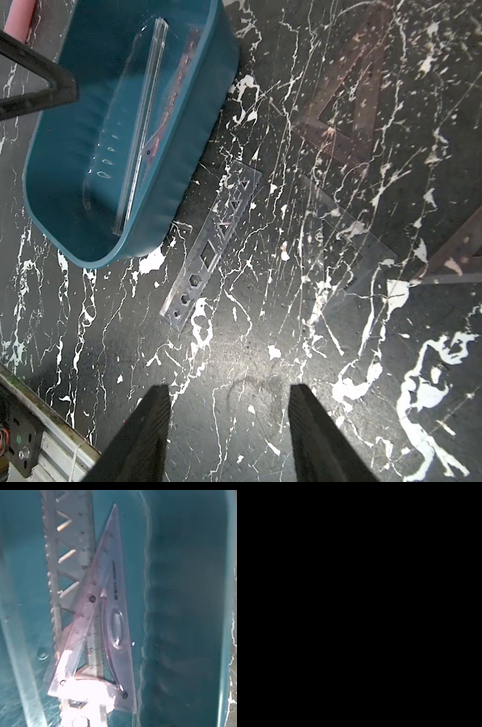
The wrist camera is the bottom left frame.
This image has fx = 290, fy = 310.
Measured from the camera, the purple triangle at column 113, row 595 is 7 in away.
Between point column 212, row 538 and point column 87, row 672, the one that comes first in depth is point column 212, row 538.
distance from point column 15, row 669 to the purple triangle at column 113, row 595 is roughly 3 in
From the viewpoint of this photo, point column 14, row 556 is 6 in away.
